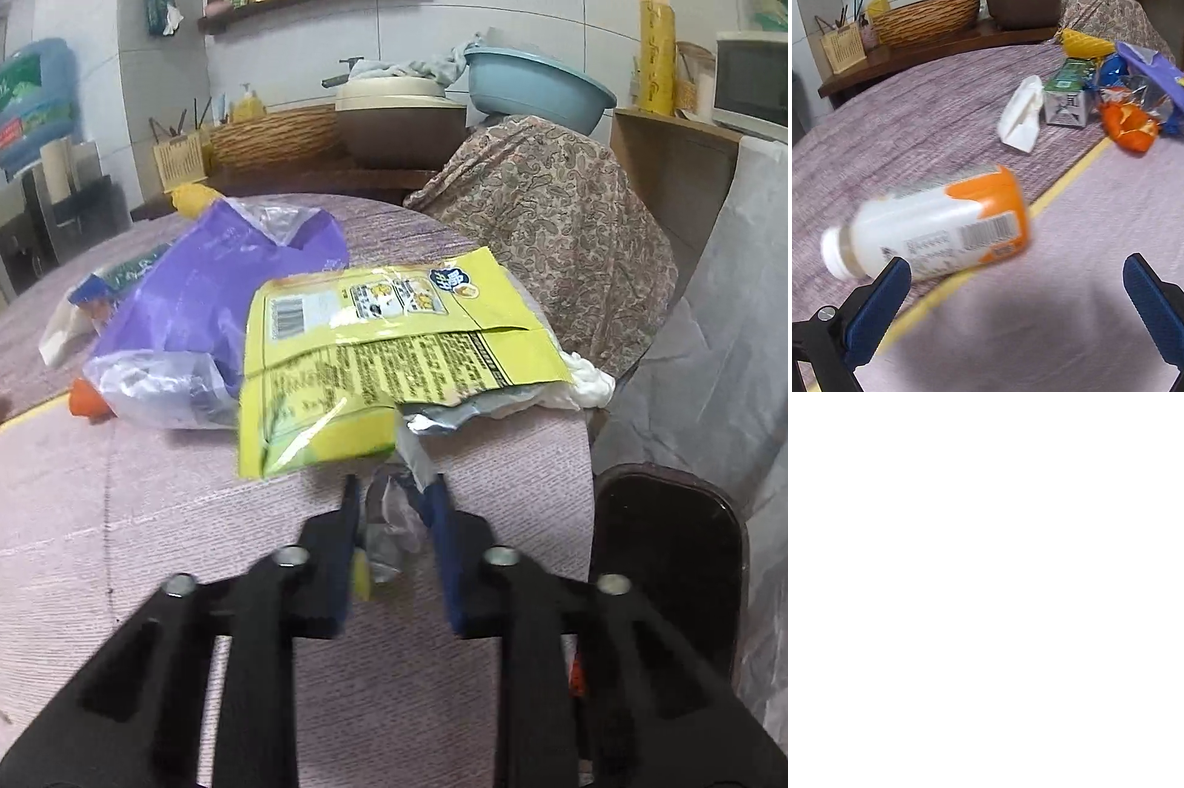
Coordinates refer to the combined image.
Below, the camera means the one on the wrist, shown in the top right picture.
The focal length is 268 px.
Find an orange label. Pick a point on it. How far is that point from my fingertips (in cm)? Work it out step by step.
Where the fingertips would meet: at (1014, 253), depth ≈ 13.1 cm
Orange label: at (929, 229), depth ≈ 14.1 cm
Forward = object depth - fingertip depth = 14.1 - 13.1 = 1.0 cm
Right of the fingertips ≈ -4.7 cm
Down from the fingertips ≈ -1.0 cm
Total distance = √(forward² + right² + down²) = √(1.0² + (-4.7)² + (-1.0)²) = 4.9 cm
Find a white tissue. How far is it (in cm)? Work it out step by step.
Pixel: (1020, 115)
Edges: (1007, 104), (1039, 118)
Size in pixels = √((1039 - 1007)² + (118 - 104)²) = 35 px
Actual size ≈ 3.6 cm
Depth = focal length × actual size / size in pixels = 268 × 3.6 / 35 = 27.6 cm
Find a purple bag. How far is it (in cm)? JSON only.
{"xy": [1163, 82], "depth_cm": 24.1}
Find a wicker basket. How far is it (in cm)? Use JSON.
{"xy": [929, 17], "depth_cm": 66.9}
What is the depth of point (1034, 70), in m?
0.42
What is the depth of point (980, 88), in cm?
37.9
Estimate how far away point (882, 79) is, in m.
0.73
